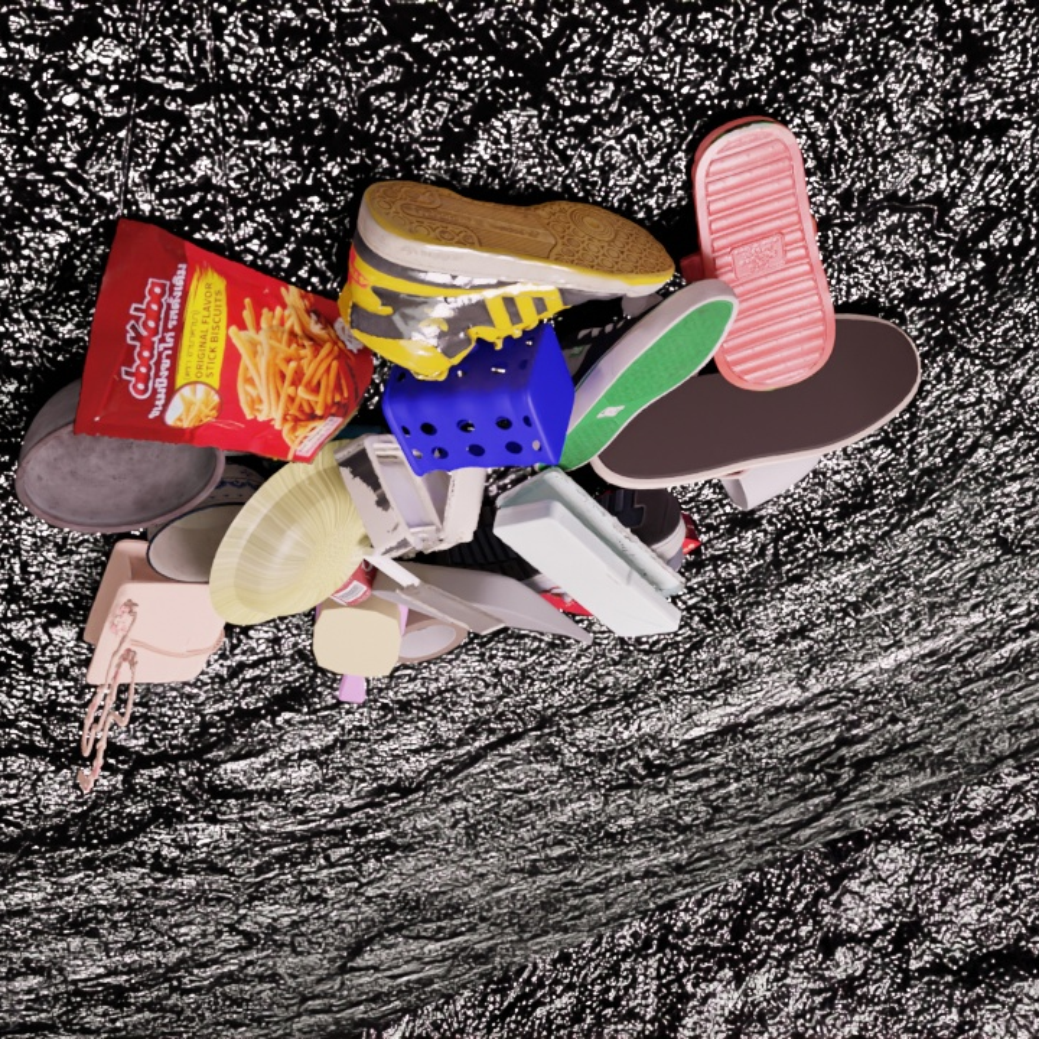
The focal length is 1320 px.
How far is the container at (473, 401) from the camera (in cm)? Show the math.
Edges: (392, 434), (572, 379)
Physical size parallel to the image plane ≈ 13.9 cm
Size in the image = sqrt((572 - 392)^2 + (434 - 379)^2) = 188 px
Depth = focal length * physical size / size in the image = 1320 * 13.9 / 188 = 97.6 cm
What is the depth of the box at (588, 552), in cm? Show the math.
Edges: (512, 487), (676, 629)
Physical size parallel to the image plane ≈ 18.5 cm
Size in the image = sqrt((676 - 512)^2 + (629 - 487)^2) = 217 px
Depth = focal length * physical size / size in the image = 1320 * 18.5 / 217 = 112.5 cm
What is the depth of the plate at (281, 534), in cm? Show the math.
Edges: (210, 598), (371, 548)
Physical size parallel to the image plane ≈ 13.7 cm
Size in the image = sqrt((371 - 210)^2 + (598 - 548)^2) = 169 px
Depth = focal length * physical size / size in the image = 1320 * 13.7 / 169 = 107.0 cm
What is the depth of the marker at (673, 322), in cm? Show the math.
Edges: (623, 334), (723, 334)
Physical size parallel to the image plane ≈ 8.0 cm
Size in the image = 723 - 623 = 100 px
Depth = focal length * physical size / size in the image = 1320 * 8.0 / 100 = 105.6 cm
